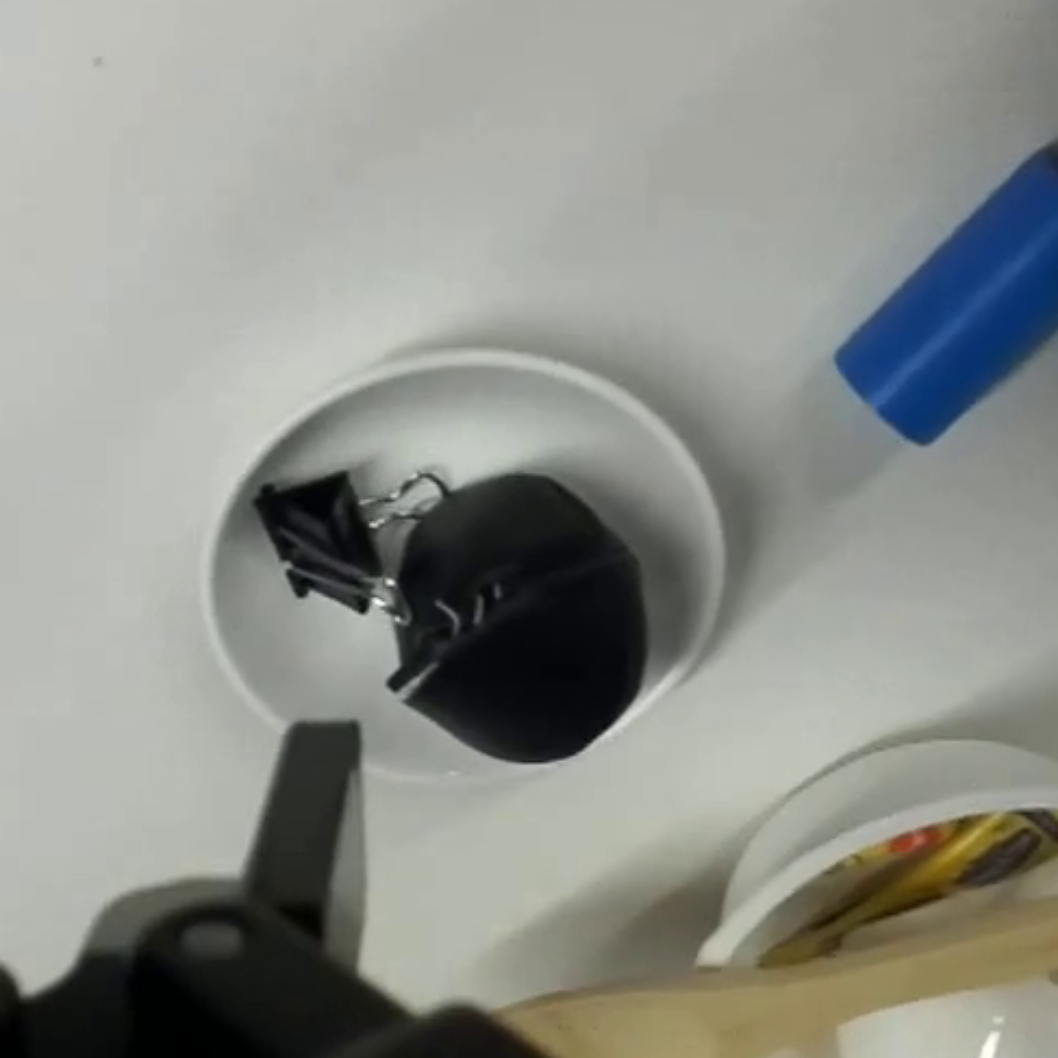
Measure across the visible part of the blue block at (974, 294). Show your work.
True span: about 2.9 cm
Endpoints: (934, 254), (1032, 352)
Apparent span = sqrt((1032 - 934)^2 + (352 - 254)^2) = 139 px
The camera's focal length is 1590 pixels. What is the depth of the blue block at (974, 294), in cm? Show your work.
Depth = focal length * true span / apparent span = 1590 * 2.9 / 139 = 33.2 cm
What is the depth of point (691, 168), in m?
0.332
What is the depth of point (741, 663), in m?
0.414
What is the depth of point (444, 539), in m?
0.349
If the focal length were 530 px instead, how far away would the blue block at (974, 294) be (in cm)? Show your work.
Depth = focal length * true span / apparent span = 530 * 2.9 / 139 = 11.1 cm
